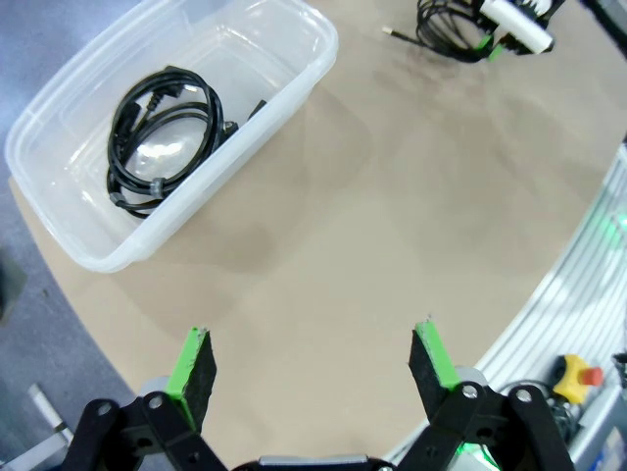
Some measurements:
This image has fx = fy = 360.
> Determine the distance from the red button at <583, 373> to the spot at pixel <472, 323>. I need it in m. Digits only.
0.356
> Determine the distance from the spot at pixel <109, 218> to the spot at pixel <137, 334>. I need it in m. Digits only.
0.136
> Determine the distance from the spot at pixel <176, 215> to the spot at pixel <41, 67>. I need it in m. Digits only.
1.857
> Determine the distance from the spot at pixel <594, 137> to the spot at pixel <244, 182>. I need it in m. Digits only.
0.610
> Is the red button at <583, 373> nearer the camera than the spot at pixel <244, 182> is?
No.
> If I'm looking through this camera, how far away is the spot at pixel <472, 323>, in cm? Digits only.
40.6
